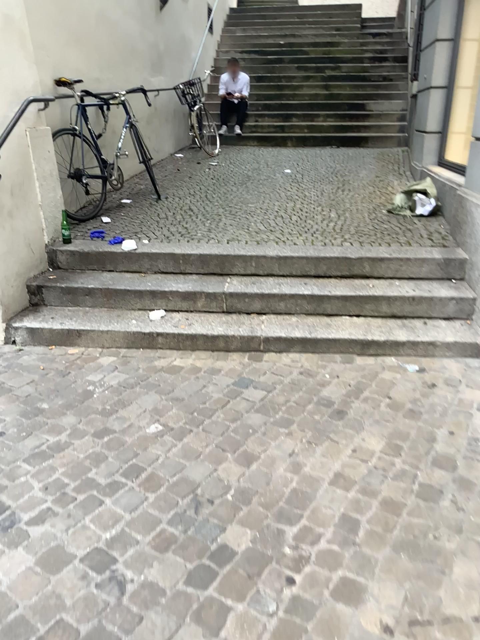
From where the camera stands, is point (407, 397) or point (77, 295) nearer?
point (407, 397)

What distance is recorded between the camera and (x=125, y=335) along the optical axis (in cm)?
306

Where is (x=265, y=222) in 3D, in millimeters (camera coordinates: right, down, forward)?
(206, -717, 4184)

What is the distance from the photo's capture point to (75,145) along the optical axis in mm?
4031

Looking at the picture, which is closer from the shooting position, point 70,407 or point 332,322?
point 70,407

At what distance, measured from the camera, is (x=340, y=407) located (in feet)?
7.97

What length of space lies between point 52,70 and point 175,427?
9.18 feet

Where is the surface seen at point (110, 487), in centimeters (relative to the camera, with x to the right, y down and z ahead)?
(-47, 64, 192)

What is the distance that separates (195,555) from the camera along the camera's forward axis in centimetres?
164

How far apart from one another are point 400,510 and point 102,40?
4.29 meters

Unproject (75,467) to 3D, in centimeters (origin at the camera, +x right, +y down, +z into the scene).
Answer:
(-63, 60, 204)

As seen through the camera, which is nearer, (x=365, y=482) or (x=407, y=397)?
(x=365, y=482)

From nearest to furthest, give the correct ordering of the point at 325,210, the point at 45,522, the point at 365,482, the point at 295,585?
the point at 295,585 < the point at 45,522 < the point at 365,482 < the point at 325,210

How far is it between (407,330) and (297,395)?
0.83 m

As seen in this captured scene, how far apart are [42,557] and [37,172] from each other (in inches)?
96.0

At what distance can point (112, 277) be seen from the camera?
333cm

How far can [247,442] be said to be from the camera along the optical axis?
2170mm

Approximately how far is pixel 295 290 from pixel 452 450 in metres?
1.34

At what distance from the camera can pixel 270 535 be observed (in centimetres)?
171

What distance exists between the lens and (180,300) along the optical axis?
322 cm

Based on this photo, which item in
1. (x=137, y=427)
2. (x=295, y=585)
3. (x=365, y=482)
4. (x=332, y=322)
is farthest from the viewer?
(x=332, y=322)

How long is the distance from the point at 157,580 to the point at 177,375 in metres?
1.26

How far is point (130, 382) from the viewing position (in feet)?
8.72
